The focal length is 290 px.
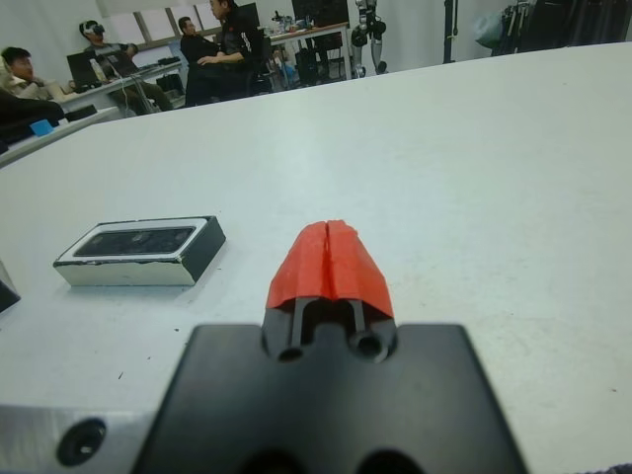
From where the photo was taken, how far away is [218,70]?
76.87 inches

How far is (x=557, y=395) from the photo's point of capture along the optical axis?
0.100 metres

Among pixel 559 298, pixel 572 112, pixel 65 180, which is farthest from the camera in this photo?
pixel 65 180

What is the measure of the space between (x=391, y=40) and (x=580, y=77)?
109.33 inches

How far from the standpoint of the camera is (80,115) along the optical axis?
91.6cm

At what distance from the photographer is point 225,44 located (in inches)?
79.45

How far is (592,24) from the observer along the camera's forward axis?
1200 millimetres

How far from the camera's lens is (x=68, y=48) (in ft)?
7.737

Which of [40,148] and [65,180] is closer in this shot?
[65,180]

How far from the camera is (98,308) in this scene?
181 millimetres

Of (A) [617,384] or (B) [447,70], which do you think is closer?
(A) [617,384]

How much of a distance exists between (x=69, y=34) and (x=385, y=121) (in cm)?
340.7

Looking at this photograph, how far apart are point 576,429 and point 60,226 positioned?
1.360 feet

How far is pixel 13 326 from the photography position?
18.3 cm

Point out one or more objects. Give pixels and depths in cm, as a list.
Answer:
- box [143,259]: 17.9 cm

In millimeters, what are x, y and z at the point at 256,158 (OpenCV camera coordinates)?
(-83, -116, 351)

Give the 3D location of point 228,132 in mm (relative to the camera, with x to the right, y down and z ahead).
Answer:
(-157, -199, 478)

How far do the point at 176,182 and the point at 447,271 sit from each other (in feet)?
1.025
